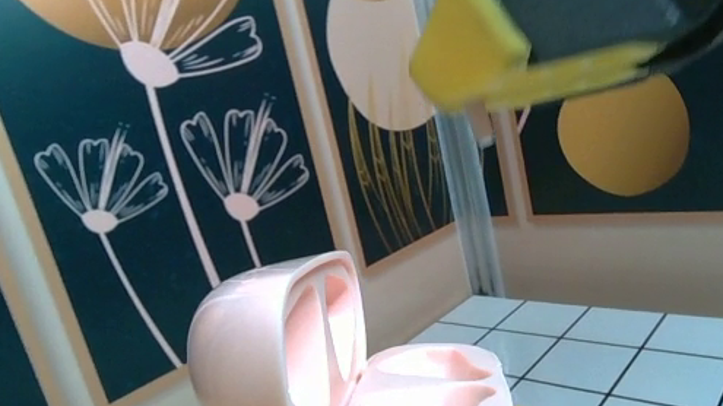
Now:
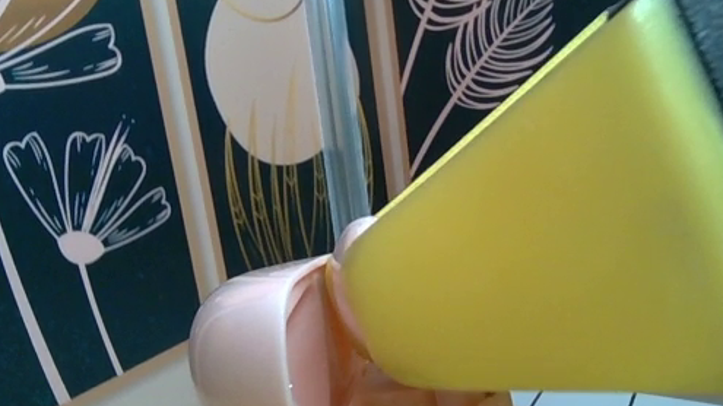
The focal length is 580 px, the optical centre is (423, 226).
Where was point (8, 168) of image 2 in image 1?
[184, 142]
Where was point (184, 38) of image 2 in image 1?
[309, 22]
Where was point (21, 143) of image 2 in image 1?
[192, 121]
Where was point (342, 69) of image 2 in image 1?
hidden
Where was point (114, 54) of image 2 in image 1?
[255, 42]
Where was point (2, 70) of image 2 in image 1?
[175, 63]
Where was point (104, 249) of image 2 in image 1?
[259, 207]
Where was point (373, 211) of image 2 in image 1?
[484, 172]
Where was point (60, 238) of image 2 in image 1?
[226, 199]
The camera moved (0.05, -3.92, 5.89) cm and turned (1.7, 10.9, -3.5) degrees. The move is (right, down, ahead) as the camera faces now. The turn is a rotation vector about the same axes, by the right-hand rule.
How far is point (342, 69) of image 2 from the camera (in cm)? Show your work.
Match in image 1: hidden, so can't triangulate
Estimated depth ≈ 81.1 cm
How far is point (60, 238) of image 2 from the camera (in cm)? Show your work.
Match in image 1: (226, 199)
Lens distortion: small
With the camera's turn undone = (226, 199) rotated by (-1.7, -10.9, 3.5) degrees = (95, 198)
Shift in y = 198 - 238 = -40 px
Pixels from centre = 198 - 226 = -28 px
Depth = (focal length · move down - pixels from centre · move ahead) / shift = (580 · (-3.92) - (-28) · 5.89) / (-40) = (-2273.6 - (-164.92)) / (-40) = -2108.68 / (-40) = 52.7 cm
